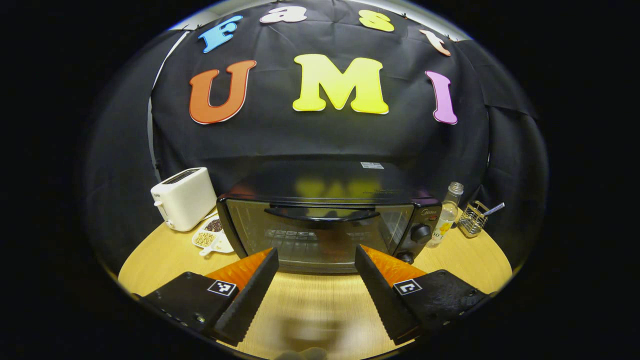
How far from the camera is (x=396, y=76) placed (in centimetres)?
42.9

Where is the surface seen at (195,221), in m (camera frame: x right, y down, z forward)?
(-0.373, 0.128, 0.365)

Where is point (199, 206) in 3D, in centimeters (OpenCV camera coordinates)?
(-37.4, 8.0, 39.5)

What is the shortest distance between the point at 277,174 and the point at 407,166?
19.65 inches

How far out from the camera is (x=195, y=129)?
1.489ft

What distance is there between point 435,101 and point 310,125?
21.36 inches

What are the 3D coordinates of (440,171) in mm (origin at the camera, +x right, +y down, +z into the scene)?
(541, -64, 555)

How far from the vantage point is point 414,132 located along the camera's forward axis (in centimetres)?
49.8

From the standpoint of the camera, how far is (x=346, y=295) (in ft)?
0.698

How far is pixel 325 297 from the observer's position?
21.0 cm

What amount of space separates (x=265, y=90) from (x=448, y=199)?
643 millimetres

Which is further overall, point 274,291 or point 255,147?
point 255,147

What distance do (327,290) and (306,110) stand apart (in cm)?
55.5

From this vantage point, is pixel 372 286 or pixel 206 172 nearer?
pixel 372 286

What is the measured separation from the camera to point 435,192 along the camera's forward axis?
1.956 ft

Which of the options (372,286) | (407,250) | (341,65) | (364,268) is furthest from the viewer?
(341,65)

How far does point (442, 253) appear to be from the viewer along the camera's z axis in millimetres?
263

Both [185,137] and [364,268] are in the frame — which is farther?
[185,137]

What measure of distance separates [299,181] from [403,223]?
0.554 feet

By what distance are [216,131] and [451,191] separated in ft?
2.406

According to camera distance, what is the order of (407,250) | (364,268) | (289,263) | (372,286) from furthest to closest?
(289,263)
(407,250)
(364,268)
(372,286)

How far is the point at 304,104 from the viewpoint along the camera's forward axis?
471mm

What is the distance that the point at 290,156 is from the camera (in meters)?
0.526
